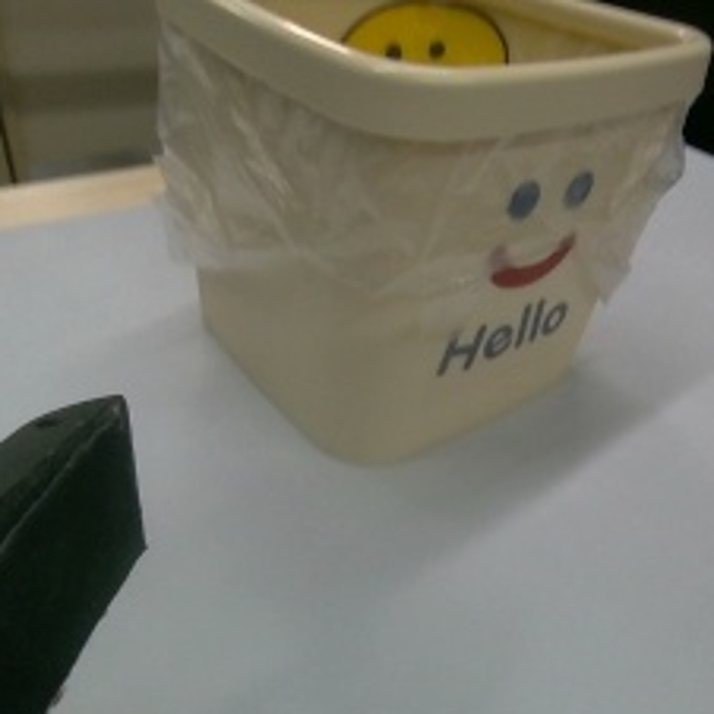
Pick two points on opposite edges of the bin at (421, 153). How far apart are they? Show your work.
True size ≈ 18.7 cm
Edges: (172, 232), (639, 232)
Size in pixels = 639 − 172 = 467 px
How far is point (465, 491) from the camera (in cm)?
26.3
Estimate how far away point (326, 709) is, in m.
0.191
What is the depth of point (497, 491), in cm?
26.5
